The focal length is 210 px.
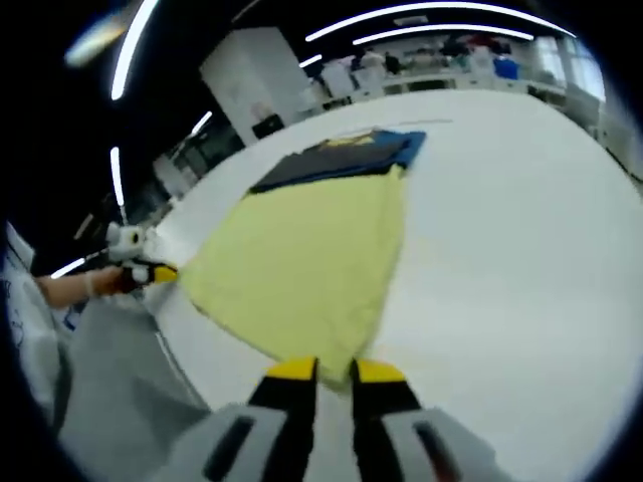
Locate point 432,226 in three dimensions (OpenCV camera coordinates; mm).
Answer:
(87, -27, 165)

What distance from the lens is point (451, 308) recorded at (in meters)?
0.118

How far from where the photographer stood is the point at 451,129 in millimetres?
289

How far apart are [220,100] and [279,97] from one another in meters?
1.086

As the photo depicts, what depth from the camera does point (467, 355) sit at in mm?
95

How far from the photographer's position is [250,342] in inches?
6.61

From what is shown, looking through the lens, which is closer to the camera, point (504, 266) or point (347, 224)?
point (504, 266)

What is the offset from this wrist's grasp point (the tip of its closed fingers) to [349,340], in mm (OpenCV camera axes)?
(1, 0, 4)

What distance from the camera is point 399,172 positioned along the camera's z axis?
0.232 m

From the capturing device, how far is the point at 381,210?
0.203 m

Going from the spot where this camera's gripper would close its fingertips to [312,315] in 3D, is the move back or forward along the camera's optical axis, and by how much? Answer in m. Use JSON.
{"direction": "forward", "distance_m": 0.032}

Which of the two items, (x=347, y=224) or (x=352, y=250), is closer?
(x=352, y=250)

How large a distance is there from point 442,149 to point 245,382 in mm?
363

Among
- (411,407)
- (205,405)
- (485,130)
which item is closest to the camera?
(411,407)

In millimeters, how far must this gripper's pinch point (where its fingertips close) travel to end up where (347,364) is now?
14

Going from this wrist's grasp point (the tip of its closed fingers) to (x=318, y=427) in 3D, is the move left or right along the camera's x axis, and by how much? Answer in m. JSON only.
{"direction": "left", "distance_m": 0.019}

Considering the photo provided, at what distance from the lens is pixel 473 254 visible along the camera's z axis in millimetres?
132

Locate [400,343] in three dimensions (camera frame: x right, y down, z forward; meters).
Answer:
(0.044, 0.054, 0.120)

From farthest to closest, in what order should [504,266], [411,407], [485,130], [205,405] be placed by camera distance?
[485,130], [205,405], [504,266], [411,407]

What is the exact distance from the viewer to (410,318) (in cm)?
12.7

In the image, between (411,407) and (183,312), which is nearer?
(411,407)

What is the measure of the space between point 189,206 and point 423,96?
1118mm

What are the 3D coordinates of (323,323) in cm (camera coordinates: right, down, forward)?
(-0.6, 4.9, 15.1)

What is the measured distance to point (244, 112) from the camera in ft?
7.869

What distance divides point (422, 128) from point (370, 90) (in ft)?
6.889

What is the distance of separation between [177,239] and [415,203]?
2.180 ft

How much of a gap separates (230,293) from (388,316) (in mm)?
179
